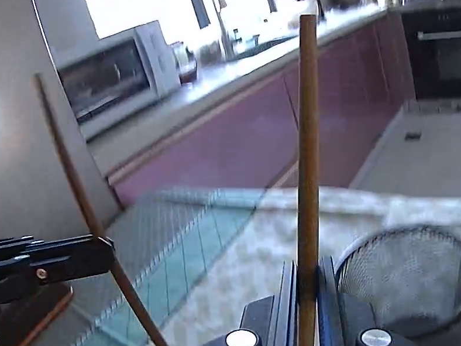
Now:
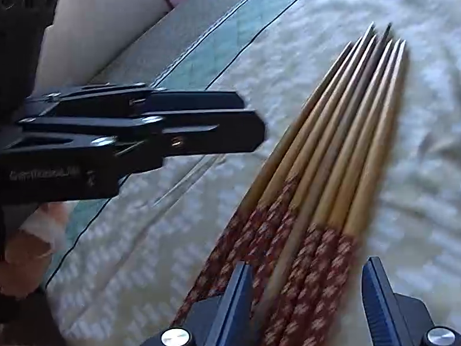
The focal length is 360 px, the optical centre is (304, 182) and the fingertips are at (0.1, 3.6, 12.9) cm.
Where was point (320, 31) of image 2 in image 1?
[251, 284]
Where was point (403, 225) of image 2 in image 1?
out of view
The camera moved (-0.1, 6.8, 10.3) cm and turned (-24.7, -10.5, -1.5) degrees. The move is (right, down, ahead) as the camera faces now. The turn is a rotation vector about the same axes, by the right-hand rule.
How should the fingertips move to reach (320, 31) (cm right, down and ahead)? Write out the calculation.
In image 1: (251, 284)
Lens distortion: too large to triangulate
Depth ≈ 27.9 cm
Right of the camera ≈ 1.4 cm
Down from the camera ≈ -12.4 cm
From the fingertips = (right, down, depth) − fingertips = (1.4, -12.4, 27.9) − (0.1, 3.6, 12.9) = (1.3, -16.0, 15.0) cm
Between the fingers? no
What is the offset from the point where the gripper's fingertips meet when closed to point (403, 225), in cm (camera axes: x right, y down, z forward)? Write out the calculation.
In image 1: out of view, so can't triangulate
Depth ≈ 15.1 cm
Right of the camera ≈ 4.3 cm
Down from the camera ≈ 1.9 cm
From the fingertips = (right, down, depth) − fingertips = (4.3, 1.9, 15.1) − (0.1, 3.6, 12.9) = (4.2, -1.7, 2.2) cm
Between the fingers? no
